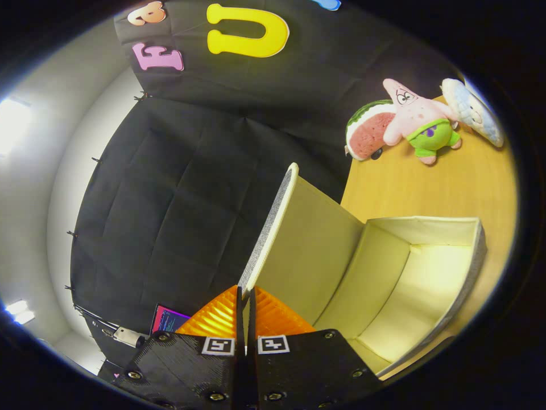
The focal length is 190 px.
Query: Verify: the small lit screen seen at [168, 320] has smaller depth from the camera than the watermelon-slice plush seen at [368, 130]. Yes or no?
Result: No
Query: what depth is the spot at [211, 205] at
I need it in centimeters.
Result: Approx. 92.7 cm
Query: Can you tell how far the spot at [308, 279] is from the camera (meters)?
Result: Approx. 0.186 m
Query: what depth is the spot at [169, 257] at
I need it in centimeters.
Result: Approx. 82.6 cm
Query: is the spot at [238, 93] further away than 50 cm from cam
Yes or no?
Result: Yes
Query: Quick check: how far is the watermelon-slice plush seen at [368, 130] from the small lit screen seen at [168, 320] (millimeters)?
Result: Approx. 1248 mm
